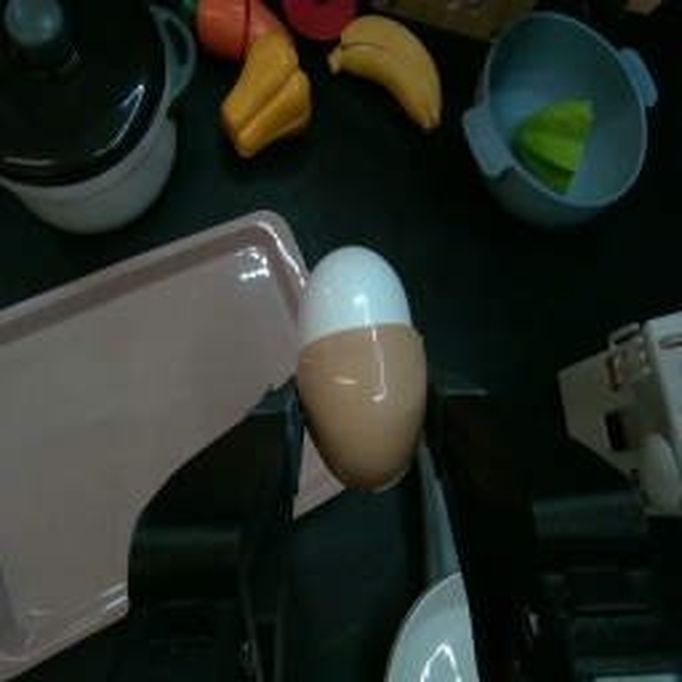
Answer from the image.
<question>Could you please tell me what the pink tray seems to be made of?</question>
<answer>Smooth, glossy plastic</answer>
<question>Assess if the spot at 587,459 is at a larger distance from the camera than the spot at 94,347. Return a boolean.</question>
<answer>false</answer>
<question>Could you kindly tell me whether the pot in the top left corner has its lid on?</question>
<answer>Yes, it does.</answer>
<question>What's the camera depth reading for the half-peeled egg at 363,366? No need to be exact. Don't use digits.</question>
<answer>eleven centimetres</answer>
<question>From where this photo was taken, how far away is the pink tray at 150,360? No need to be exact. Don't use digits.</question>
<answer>twenty-five centimetres</answer>
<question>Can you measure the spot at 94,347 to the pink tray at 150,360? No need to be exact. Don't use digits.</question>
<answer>three centimetres</answer>
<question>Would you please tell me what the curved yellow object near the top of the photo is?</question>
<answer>It is a banana, most likely a toy one.</answer>
